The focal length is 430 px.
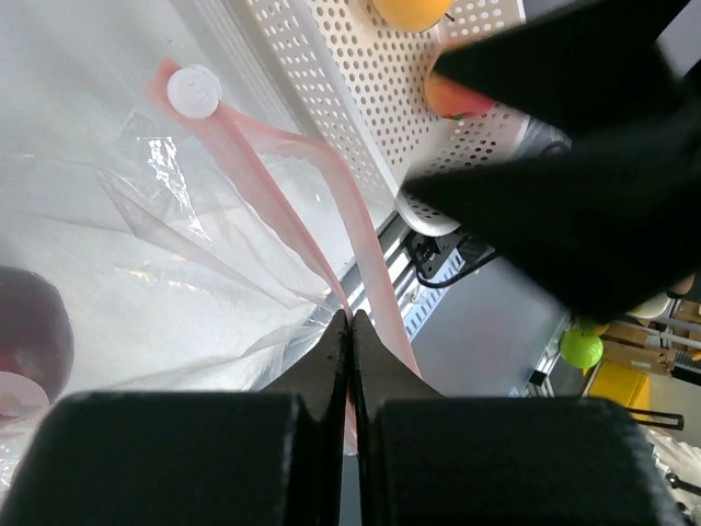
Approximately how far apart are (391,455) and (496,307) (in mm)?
688

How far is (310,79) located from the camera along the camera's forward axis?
309 millimetres

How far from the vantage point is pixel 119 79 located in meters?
0.262

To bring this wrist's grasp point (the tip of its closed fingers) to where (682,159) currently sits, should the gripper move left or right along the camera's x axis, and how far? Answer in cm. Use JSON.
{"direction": "right", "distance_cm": 8.8}

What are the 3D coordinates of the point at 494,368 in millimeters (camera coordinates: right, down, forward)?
(244, 182, 717)

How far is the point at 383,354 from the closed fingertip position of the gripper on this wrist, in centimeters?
4.8

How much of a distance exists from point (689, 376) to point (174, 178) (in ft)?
14.889

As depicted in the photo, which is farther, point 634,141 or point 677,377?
point 677,377

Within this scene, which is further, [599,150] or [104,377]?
[104,377]

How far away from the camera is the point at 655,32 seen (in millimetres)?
170

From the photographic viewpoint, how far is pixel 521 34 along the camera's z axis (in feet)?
0.594

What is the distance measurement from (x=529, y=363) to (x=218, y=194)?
71.1cm

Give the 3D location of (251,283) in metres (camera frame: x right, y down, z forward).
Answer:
(-0.083, 0.018, 0.356)

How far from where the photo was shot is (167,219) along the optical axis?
0.296 m

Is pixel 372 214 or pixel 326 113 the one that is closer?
pixel 326 113

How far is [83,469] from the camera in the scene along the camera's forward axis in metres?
0.030

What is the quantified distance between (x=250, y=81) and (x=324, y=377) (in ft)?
0.965

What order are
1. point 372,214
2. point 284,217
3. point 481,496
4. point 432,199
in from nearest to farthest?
point 481,496 → point 432,199 → point 284,217 → point 372,214

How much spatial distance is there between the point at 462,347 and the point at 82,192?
0.524m

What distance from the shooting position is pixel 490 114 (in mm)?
473

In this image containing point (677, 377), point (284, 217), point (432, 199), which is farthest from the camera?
point (677, 377)

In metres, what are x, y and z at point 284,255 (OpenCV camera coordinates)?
(-0.059, -0.005, 0.379)

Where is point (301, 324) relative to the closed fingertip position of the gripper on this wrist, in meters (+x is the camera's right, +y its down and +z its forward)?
(-0.045, 0.043, 0.260)

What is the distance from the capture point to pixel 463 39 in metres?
0.445

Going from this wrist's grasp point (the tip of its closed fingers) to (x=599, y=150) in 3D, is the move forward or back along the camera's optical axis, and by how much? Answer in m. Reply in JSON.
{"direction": "back", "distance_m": 0.037}

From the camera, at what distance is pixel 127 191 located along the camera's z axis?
27.6 cm

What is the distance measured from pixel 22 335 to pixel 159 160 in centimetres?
13.4
